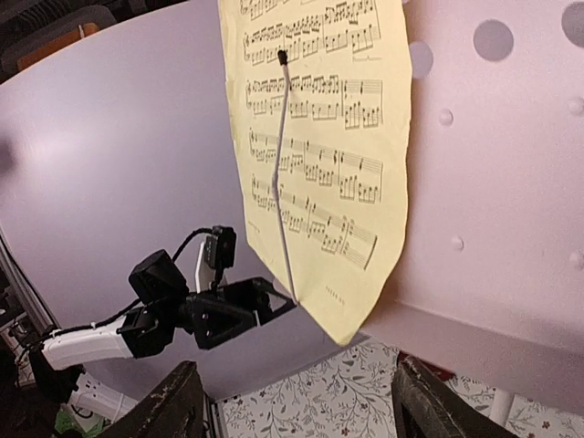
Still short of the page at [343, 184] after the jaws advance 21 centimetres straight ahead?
no
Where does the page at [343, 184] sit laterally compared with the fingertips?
right: 3.2 centimetres
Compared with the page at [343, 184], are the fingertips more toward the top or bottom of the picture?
bottom
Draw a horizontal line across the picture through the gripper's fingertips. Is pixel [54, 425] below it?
yes
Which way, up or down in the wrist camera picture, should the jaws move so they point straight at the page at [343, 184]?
up
